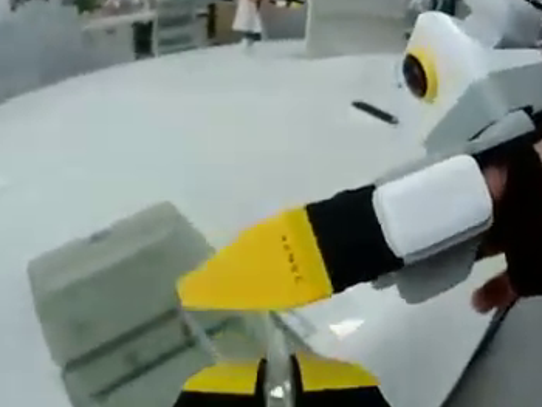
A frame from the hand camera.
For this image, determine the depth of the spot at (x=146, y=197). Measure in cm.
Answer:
From the viewpoint of this photo, the spot at (x=146, y=197) is 40.8 cm away.
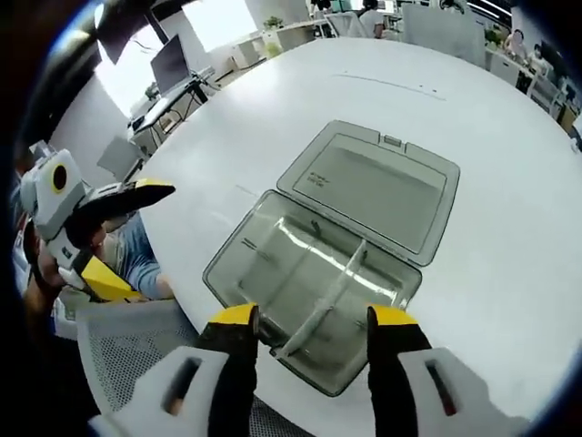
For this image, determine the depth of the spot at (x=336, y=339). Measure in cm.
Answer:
From the viewpoint of this photo, the spot at (x=336, y=339) is 15.2 cm away.
